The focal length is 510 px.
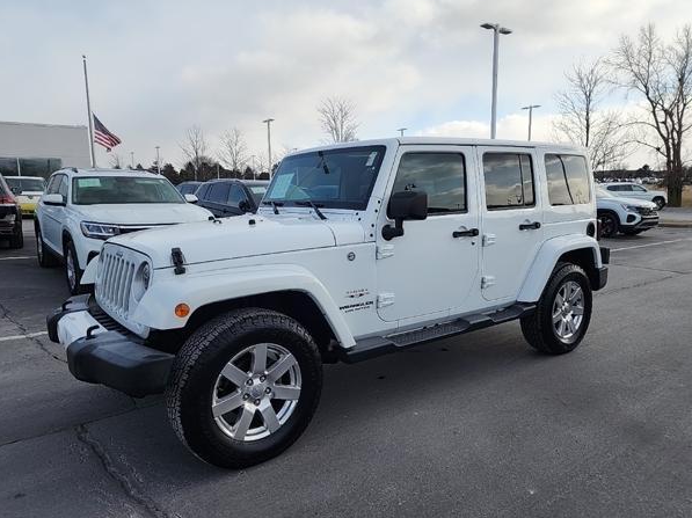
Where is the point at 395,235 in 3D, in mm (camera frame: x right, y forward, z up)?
(337, 3434, 157)

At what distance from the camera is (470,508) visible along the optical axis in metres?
2.60

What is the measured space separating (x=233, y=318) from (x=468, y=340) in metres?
3.24

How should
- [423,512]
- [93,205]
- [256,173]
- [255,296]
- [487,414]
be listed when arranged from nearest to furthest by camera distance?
[423,512] → [255,296] → [487,414] → [93,205] → [256,173]

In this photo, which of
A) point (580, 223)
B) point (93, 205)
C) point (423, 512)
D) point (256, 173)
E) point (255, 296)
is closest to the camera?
point (423, 512)

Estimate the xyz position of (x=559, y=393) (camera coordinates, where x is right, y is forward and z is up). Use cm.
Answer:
(169, 402, -107)

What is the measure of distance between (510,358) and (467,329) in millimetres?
1106

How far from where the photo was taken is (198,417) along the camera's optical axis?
8.92 ft

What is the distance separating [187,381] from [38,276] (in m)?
7.60

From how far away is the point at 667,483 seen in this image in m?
2.81

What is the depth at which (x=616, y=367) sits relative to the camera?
15.1ft

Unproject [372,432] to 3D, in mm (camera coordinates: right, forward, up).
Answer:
(178, 3392, -1160)

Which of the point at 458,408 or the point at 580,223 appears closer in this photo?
the point at 458,408

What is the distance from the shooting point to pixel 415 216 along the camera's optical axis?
324cm

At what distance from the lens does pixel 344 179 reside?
380 centimetres

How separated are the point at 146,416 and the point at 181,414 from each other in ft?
3.72

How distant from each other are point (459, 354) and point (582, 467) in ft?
6.71

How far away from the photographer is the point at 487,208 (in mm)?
4150

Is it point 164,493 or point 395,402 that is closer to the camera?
point 164,493

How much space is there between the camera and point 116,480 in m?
2.86

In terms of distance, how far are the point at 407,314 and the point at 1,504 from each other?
262 centimetres

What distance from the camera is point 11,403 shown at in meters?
3.84

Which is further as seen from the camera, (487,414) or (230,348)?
(487,414)
